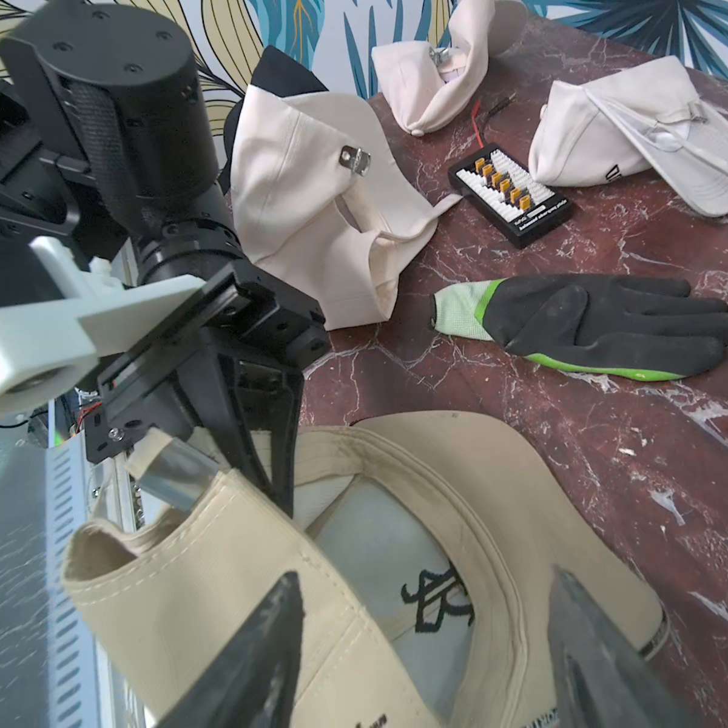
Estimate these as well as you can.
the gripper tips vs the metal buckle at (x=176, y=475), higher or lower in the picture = lower
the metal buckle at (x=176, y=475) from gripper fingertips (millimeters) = 110
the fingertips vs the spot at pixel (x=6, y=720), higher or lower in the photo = higher
